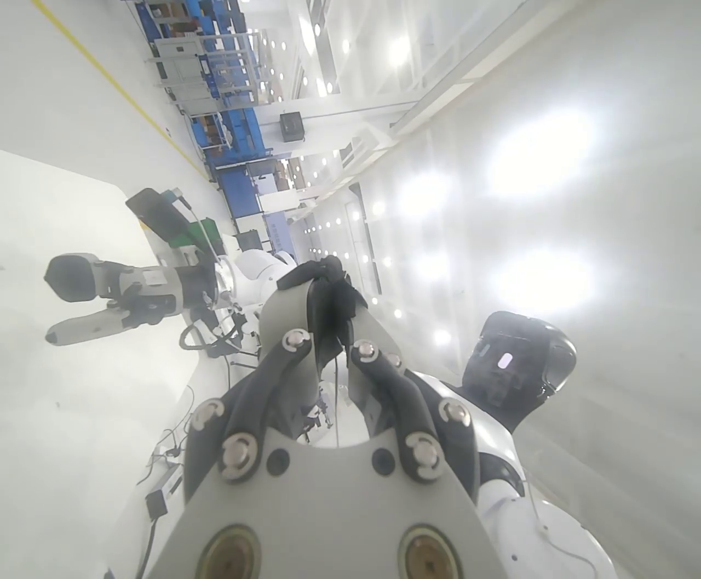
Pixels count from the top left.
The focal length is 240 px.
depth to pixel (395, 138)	6.88 m
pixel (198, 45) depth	4.08 m
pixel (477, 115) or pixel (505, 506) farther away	pixel (477, 115)
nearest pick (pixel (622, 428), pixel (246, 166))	pixel (622, 428)
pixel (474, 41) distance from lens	4.88 m
